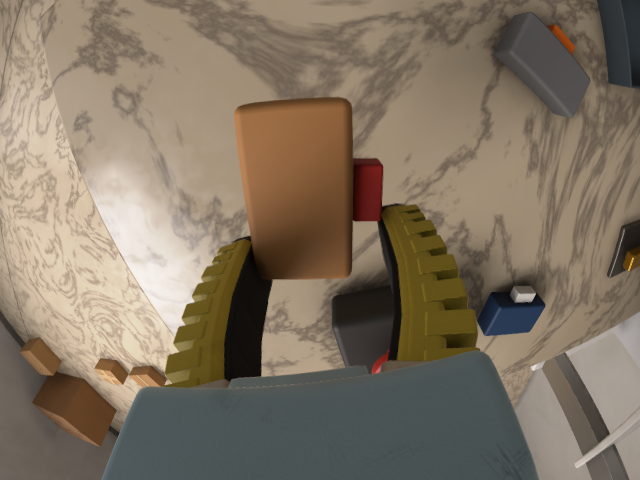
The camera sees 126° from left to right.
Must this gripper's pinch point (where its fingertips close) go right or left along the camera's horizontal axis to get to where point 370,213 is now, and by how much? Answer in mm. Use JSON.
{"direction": "right", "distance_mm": 21}

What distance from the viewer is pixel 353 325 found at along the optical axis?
258 mm

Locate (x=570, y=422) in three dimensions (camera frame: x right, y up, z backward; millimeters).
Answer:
(731, -532, -497)

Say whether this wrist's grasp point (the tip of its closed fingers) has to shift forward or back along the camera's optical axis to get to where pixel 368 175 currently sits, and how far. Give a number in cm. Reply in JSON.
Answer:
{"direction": "back", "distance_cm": 2.5}

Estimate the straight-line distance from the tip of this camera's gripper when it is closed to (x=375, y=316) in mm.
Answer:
142

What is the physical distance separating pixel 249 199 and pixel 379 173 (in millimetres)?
54

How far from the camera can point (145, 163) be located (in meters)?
0.23

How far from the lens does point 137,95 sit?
0.20 metres

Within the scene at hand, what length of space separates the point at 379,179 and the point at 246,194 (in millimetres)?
55

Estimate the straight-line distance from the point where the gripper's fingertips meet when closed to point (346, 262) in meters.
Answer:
0.02

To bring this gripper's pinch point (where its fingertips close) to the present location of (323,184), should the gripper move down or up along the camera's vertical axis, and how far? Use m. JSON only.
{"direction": "up", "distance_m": 0.027}

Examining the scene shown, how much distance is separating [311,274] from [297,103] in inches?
2.91

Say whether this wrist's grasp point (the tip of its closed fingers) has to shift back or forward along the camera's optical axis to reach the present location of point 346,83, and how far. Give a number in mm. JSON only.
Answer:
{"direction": "forward", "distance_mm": 61}

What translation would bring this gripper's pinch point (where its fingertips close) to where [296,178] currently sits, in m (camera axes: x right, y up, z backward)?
(-0.010, 0.029, 0.031)

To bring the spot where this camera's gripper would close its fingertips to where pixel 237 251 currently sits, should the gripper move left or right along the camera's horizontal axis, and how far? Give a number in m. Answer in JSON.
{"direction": "left", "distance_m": 0.038}

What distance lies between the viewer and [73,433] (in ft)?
6.03

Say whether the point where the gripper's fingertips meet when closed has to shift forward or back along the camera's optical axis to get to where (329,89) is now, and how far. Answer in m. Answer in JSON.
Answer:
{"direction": "forward", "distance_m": 0.063}

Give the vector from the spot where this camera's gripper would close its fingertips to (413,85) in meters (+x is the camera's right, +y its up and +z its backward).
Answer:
(0.073, 0.127, -0.058)

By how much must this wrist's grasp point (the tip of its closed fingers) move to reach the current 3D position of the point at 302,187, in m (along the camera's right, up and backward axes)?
(-0.007, 0.026, 0.029)

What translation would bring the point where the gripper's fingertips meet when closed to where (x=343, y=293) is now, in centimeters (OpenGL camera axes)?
(2.4, -5.1, -16.1)
